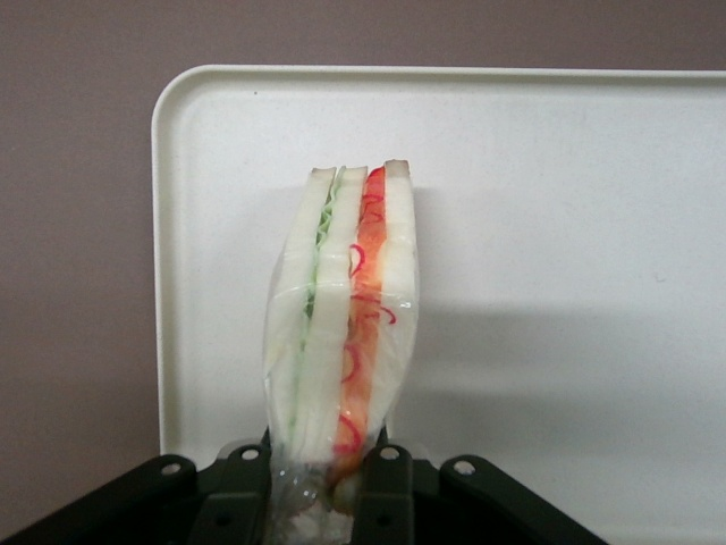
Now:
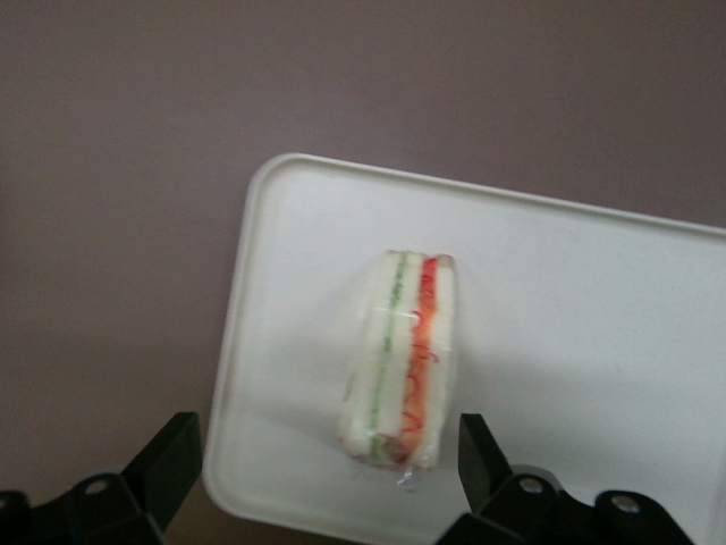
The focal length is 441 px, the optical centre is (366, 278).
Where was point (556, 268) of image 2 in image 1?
[560, 161]
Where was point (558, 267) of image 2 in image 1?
[563, 159]
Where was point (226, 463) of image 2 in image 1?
hidden
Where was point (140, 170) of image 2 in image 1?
[7, 125]
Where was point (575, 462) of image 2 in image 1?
[617, 399]
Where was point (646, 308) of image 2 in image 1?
[680, 193]
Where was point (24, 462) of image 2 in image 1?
out of view
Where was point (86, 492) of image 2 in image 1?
on the gripper
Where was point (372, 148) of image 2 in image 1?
[301, 44]
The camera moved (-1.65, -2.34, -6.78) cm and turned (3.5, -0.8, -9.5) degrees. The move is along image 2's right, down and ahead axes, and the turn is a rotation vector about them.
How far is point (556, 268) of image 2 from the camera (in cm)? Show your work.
Same point in image 1: (560, 161)
Lens distortion: small
With the camera's turn undone = (560, 161) rotated by (-3.5, 0.8, 9.5) degrees = (579, 222)
Parallax in y = 222 - 268 = -46 px
Pixels from centre = 222 - 278 = -56 px
Depth = (focal length · move down - pixels from centre · move ahead) / parallax = (441 · (-2.34) - (-56) · (-6.78)) / (-46) = (-1031.94 - 379.68) / (-46) = -1411.62 / (-46) = 30.7 cm
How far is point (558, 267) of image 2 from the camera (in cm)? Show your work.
Same point in image 1: (563, 159)
Lens distortion: small
With the camera's turn undone = (563, 159) rotated by (-3.5, 0.8, 9.5) degrees = (583, 221)
Parallax in y = 221 - 267 = -46 px
Pixels from centre = 221 - 278 = -57 px
Depth = (focal length · move down - pixels from centre · move ahead) / parallax = (441 · (-2.34) - (-57) · (-6.78)) / (-46) = (-1031.94 - 386.46) / (-46) = -1418.4 / (-46) = 30.8 cm
